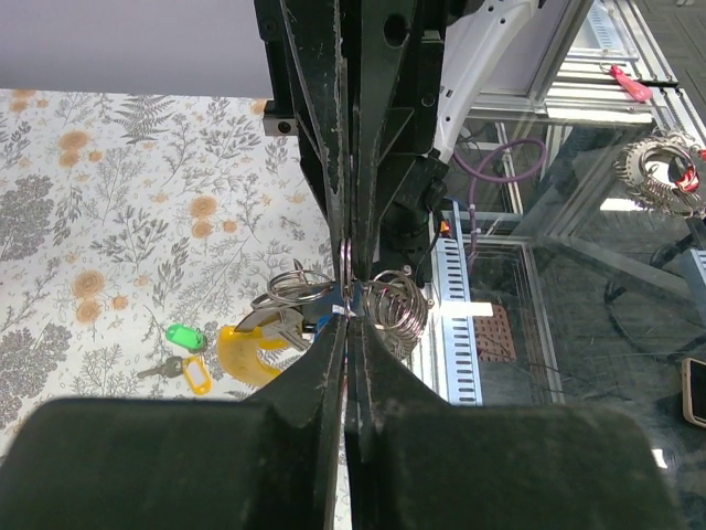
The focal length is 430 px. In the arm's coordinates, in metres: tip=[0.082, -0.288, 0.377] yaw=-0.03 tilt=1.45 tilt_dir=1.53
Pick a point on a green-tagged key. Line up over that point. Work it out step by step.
Green-tagged key: at (188, 337)
Spot straight below the gripper: (334, 474)
Offset right in the picture ≈ -0.181 m
Offset up in the picture ≈ 0.151 m
Picture right, in the arm's axes = (cos(yaw), sin(yaw)) = (cos(-0.03), sin(-0.03)) = (1.000, -0.030)
Picture up, in the arm's axes = (-sin(yaw), cos(yaw)) = (0.030, 1.000)
Move = offset right × picture right + offset up × picture up = -0.181 × (1.000, -0.030) + 0.151 × (0.030, 1.000) = (-0.176, 0.156) m
Target = tip + move = (0.082, -0.288) + (-0.176, 0.156) = (-0.094, -0.132) m
Distance to move = √((-0.176)² + 0.156²) = 0.235 m
Lined up before the move (within 0.02 m)? 0.235 ≥ 0.02, so no
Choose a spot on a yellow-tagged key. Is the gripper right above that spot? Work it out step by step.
Yellow-tagged key: at (196, 374)
Spot straight below the gripper: (334, 474)
Offset right in the picture ≈ -0.163 m
Offset up in the picture ≈ 0.107 m
Picture right, in the arm's axes = (cos(yaw), sin(yaw)) = (cos(-0.03), sin(-0.03)) = (1.000, -0.030)
Picture up, in the arm's axes = (-sin(yaw), cos(yaw)) = (0.030, 1.000)
Move = offset right × picture right + offset up × picture up = -0.163 × (1.000, -0.030) + 0.107 × (0.030, 1.000) = (-0.160, 0.112) m
Target = tip + move = (0.082, -0.288) + (-0.160, 0.112) = (-0.078, -0.176) m
Distance to move = √((-0.160)² + 0.112²) = 0.195 m
Lined up (within 0.02 m)? 0.195 ≥ 0.02, so no
